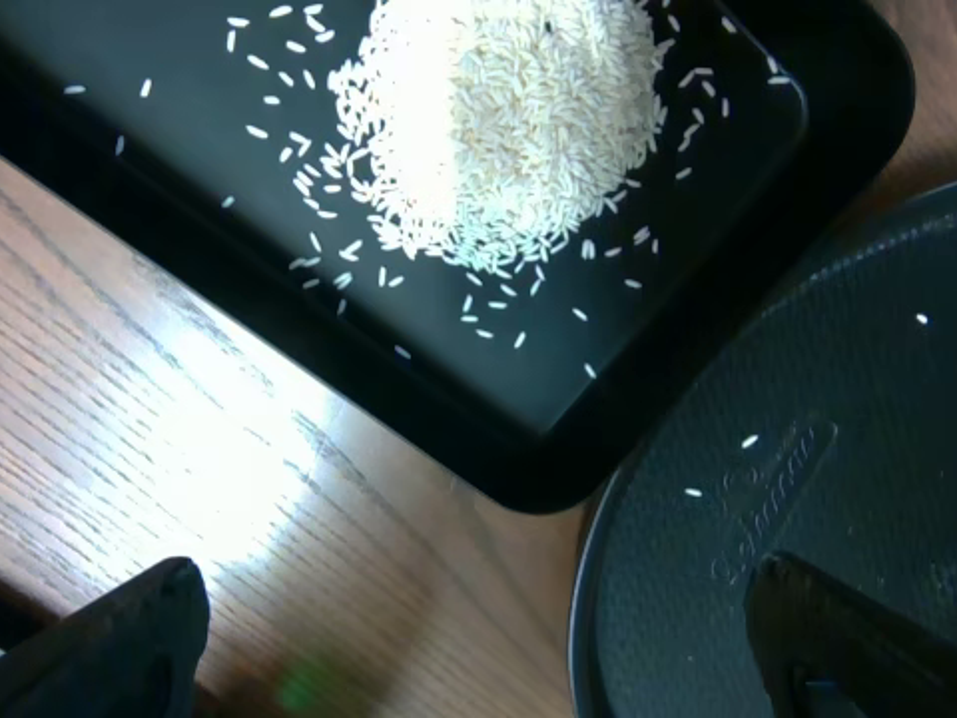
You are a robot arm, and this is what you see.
You're trying to reach the shallow black tray at pixel (x=529, y=427). Move left or right?
(A) left
(B) right
B
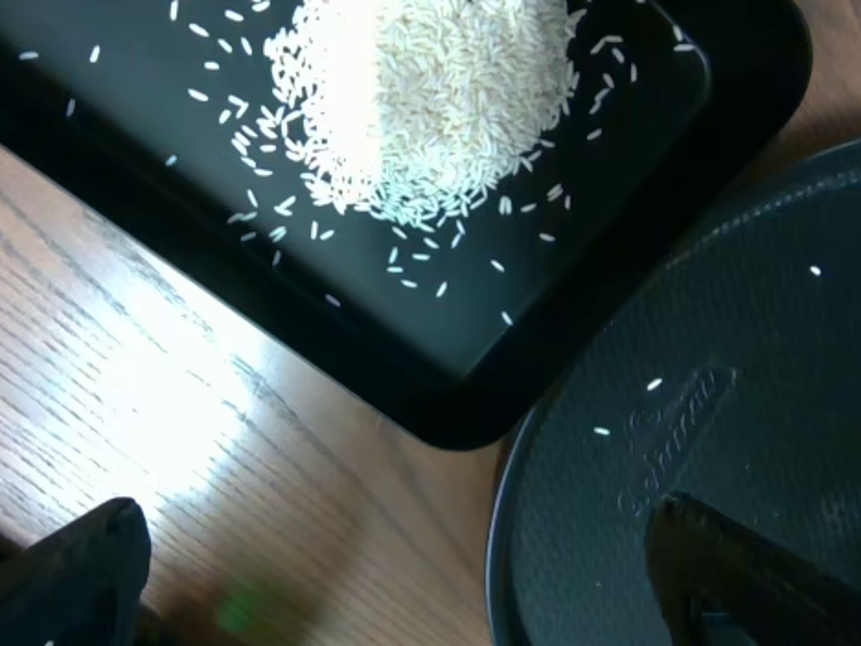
You're trying to reach the shallow black tray at pixel (x=425, y=354). Move left or right?
(A) left
(B) right
B
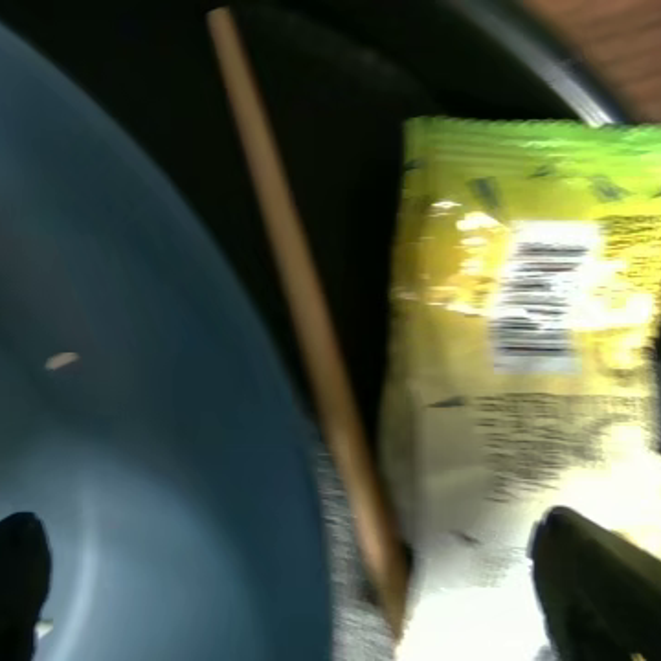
You're trying to reach the thin wooden stick at pixel (x=344, y=430). Move left or right?
(A) right
(B) left
A
